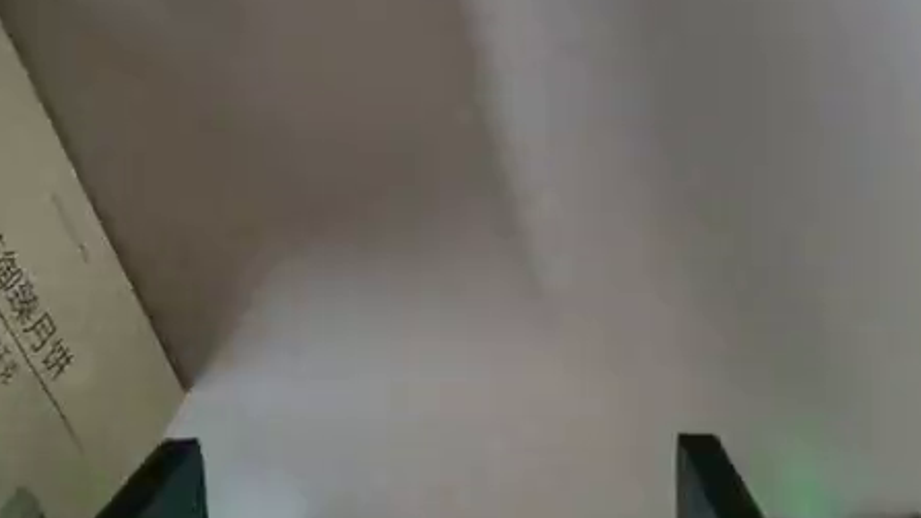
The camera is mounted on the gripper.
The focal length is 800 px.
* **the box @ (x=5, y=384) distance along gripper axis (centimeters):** 24.8
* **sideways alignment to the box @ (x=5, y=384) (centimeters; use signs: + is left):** 24.6
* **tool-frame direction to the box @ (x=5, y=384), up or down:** down
